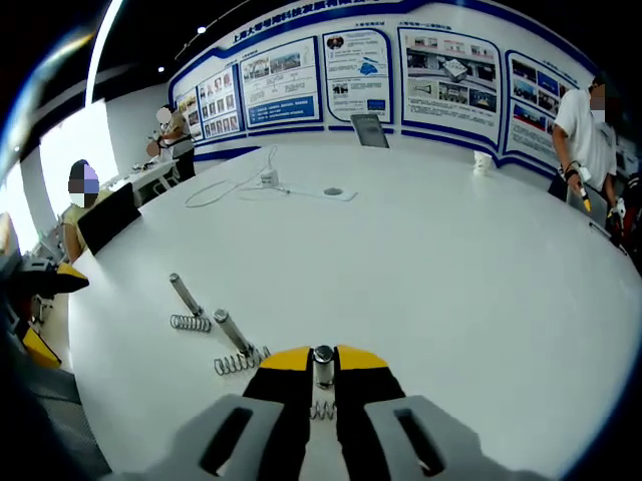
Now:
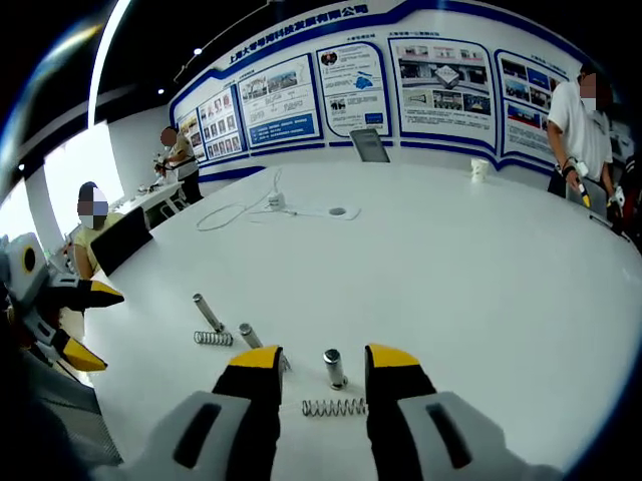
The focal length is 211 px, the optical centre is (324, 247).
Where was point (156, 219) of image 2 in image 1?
[149, 197]
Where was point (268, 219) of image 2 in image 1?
[259, 197]
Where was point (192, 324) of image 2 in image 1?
[169, 306]
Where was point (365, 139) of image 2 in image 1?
[366, 125]
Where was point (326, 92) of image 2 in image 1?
[329, 76]
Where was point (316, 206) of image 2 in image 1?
[310, 186]
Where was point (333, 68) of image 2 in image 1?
[338, 52]
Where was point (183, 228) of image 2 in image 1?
[172, 206]
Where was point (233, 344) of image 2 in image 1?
[211, 330]
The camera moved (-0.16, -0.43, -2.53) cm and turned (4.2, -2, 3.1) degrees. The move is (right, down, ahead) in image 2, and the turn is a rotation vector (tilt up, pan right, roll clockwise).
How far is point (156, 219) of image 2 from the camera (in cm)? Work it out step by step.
Match in image 1: (149, 197)
Lens distortion: too large to triangulate
Estimated depth ≈ 177.7 cm
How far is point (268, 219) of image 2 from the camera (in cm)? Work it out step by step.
Match in image 1: (259, 197)
Lens distortion: small
Corrected for the turn = (259, 197) rotated by (-4.2, 2, -3.1) degrees = (266, 217)
Parallax in x = 266 - 268 = -2 px, too small to triangulate
Estimated depth ≈ 49.4 cm
